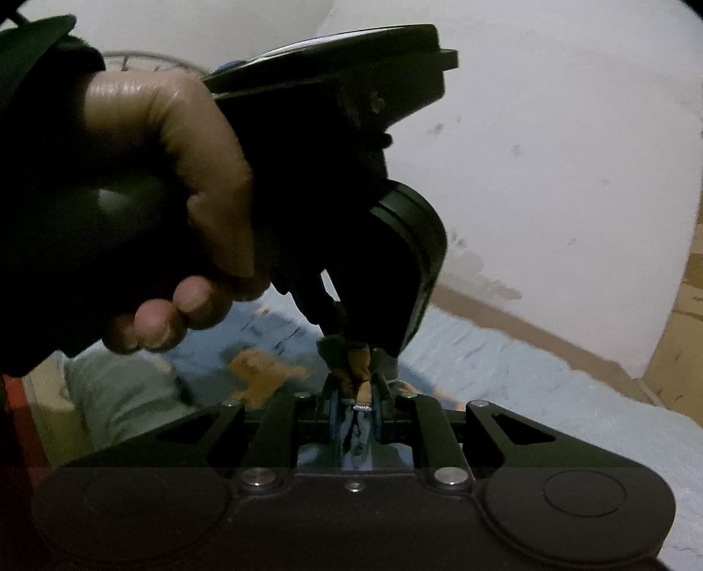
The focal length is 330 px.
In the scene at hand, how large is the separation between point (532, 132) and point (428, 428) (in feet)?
5.09

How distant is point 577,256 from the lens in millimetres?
1147

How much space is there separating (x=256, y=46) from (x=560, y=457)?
195.5 centimetres

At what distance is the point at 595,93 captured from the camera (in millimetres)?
975

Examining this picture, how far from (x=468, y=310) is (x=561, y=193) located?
704 millimetres

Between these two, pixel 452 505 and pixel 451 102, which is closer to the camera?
pixel 452 505

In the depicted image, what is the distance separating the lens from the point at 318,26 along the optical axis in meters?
1.53

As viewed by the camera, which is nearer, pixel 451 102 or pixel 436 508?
pixel 436 508

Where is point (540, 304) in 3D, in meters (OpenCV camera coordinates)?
(0.792, 0.018, 1.247)

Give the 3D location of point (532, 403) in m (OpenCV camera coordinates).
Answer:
(0.222, 0.129, 0.354)

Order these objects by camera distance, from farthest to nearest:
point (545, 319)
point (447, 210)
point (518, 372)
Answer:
point (447, 210)
point (545, 319)
point (518, 372)

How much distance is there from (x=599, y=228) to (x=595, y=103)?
0.61m

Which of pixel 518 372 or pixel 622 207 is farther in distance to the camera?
pixel 622 207

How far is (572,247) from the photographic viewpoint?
115.6 centimetres

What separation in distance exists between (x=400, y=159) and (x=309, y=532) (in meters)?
1.62

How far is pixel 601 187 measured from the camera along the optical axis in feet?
3.45

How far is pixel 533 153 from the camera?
3.882 ft

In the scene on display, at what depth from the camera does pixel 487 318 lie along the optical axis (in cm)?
106.4

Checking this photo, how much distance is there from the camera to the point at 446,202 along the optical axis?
4.601 ft

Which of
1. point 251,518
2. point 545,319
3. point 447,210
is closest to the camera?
point 251,518

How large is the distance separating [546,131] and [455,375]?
1.35 metres

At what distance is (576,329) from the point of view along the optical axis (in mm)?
1172

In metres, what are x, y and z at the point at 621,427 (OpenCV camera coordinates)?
(0.388, 0.185, 0.333)
